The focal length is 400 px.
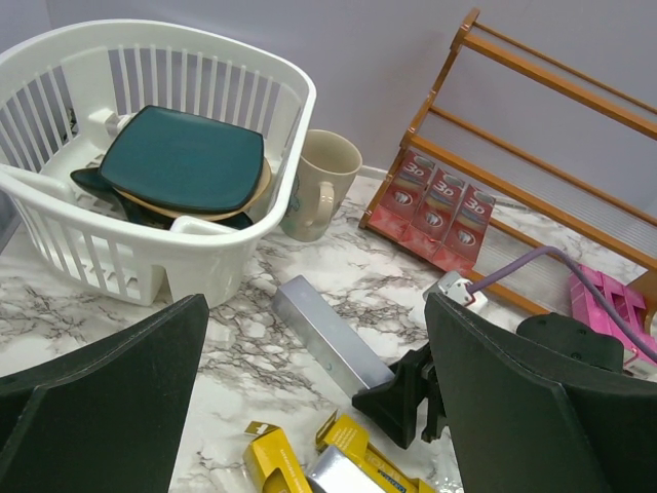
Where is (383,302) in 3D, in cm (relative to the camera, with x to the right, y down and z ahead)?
(7.3, 7.2, 56.7)

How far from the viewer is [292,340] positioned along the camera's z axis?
1.596ft

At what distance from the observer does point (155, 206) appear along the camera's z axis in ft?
1.528

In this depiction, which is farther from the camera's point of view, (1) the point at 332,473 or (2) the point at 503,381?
(1) the point at 332,473

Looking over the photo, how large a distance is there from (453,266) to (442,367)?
491 millimetres

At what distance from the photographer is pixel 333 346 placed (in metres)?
0.447

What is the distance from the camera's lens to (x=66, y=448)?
0.070 meters

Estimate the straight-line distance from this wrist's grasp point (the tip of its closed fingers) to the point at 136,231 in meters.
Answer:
0.237

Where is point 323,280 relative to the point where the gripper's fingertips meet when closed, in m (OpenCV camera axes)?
(-0.004, 0.022, 0.411)

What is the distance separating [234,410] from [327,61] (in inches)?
20.46

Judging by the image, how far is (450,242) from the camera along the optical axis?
0.594 meters

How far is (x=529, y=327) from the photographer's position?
30.8cm

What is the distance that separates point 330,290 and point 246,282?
0.370 ft

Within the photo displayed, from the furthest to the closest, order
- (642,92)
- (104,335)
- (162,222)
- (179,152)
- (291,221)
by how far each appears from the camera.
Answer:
(642,92), (291,221), (179,152), (162,222), (104,335)

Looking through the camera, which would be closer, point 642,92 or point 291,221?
point 291,221

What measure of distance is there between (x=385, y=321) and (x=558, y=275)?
0.380 metres

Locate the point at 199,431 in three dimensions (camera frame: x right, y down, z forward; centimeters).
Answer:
(-12.9, 17.7, 39.2)

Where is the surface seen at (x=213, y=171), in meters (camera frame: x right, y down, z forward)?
(-0.153, -0.104, 0.519)

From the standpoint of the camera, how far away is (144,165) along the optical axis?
49.2 centimetres

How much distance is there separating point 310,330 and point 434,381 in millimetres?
160

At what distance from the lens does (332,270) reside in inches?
22.75

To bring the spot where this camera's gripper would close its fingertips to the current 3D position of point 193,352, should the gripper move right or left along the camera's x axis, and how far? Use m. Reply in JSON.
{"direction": "left", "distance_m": 0.040}

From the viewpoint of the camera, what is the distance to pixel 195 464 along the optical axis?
14.66 inches

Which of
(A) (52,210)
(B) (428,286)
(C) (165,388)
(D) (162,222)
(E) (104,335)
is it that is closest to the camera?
(C) (165,388)

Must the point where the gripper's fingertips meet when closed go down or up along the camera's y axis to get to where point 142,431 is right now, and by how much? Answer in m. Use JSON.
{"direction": "down", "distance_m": 0.025}

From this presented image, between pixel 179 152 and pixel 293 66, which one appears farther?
pixel 293 66

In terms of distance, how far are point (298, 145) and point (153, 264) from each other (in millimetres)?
208
